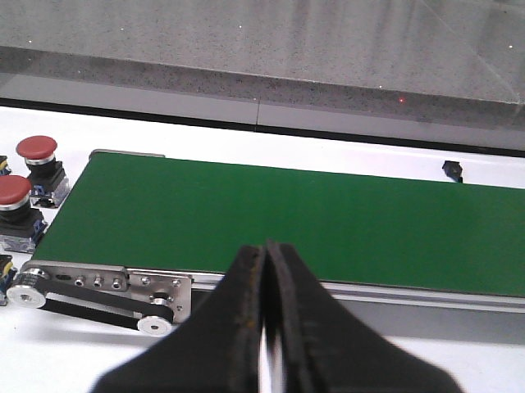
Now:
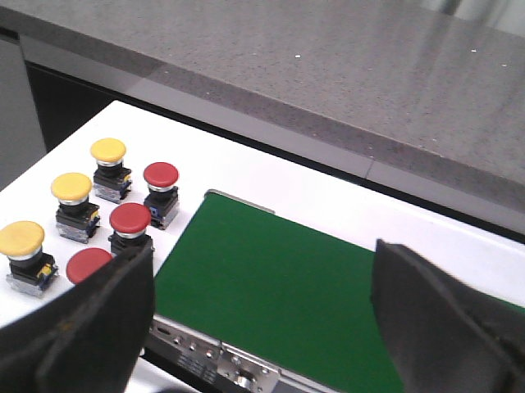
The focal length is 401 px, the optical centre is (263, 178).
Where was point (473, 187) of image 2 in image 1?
[348, 104]
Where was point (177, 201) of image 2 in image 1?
[65, 177]
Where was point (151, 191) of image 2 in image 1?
[31, 168]
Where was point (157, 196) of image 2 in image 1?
[38, 172]
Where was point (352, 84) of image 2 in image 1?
[224, 40]
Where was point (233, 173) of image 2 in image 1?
[125, 144]
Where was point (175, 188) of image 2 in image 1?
[57, 161]
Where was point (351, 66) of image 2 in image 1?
[221, 27]
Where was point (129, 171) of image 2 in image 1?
[4, 158]
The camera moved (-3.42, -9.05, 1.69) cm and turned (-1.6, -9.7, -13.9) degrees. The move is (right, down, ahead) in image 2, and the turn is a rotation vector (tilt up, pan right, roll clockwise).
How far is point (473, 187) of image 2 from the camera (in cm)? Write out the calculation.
Same point in image 1: (348, 104)
Lens distortion: small
With the camera's turn undone = (348, 104) rotated by (1.6, 9.7, 13.9) degrees = (440, 121)
Shift in y = 121 - 187 = -66 px
Pixels from centre = 121 - 178 = -57 px
Depth = (focal length * move down - pixels from centre * move ahead) / shift = (401 * (-9.05) - (-57) * 1.69) / (-66) = (-3629.05 - (-96.33)) / (-66) = -3532.72 / (-66) = 53.5 cm
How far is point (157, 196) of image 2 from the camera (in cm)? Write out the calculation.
Same point in image 1: (38, 172)
Lens distortion: small
With the camera's turn undone = (38, 172) rotated by (1.6, 9.7, 13.9) degrees = (128, 119)
Shift in y = 119 - 196 = -77 px
Pixels from centre = 119 - 178 = -59 px
Depth = (focal length * move down - pixels from centre * move ahead) / shift = (401 * (-9.05) - (-59) * 1.69) / (-77) = (-3629.05 - (-99.71)) / (-77) = -3529.34 / (-77) = 45.8 cm
